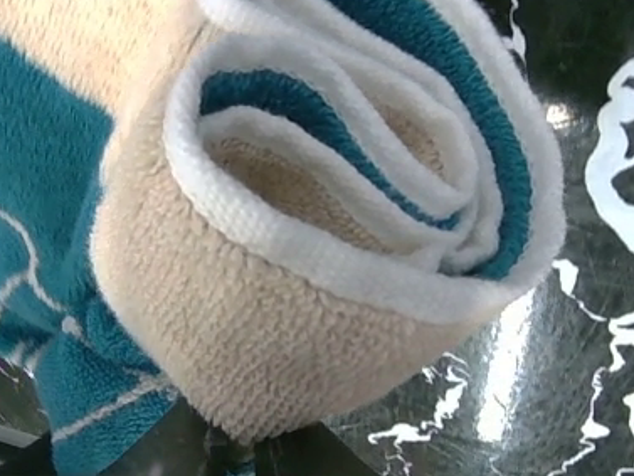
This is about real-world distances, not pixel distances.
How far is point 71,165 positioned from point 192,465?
7.8 centimetres

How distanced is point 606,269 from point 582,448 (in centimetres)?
6.9

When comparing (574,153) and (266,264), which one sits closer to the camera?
(266,264)

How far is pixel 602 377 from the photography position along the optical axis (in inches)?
6.94

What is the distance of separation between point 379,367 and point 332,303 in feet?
0.043

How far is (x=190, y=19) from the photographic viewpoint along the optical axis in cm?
8.7

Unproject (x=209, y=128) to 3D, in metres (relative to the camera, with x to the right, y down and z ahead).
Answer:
(-0.014, -0.014, 0.085)

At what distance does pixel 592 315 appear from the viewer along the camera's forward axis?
165 mm

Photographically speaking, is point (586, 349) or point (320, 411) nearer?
point (320, 411)

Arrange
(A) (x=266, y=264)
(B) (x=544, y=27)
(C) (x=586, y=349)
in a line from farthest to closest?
(C) (x=586, y=349) → (B) (x=544, y=27) → (A) (x=266, y=264)

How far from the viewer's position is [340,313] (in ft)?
0.263

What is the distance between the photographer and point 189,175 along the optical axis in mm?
78

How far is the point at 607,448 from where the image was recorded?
0.193 m

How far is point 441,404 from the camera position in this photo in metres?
0.203

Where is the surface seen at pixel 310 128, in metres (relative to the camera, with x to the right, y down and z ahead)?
(-0.001, -0.015, 0.090)

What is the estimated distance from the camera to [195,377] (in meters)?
0.087

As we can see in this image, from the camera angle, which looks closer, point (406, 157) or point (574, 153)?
point (406, 157)

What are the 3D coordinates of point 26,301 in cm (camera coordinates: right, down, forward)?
(-7.4, 1.6, 16.0)

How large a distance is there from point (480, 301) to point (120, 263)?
0.047 metres

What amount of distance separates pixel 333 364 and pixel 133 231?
0.031 m

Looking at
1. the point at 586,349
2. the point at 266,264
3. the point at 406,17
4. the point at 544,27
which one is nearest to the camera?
the point at 266,264

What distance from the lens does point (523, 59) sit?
131mm

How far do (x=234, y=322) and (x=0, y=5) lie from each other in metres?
0.085
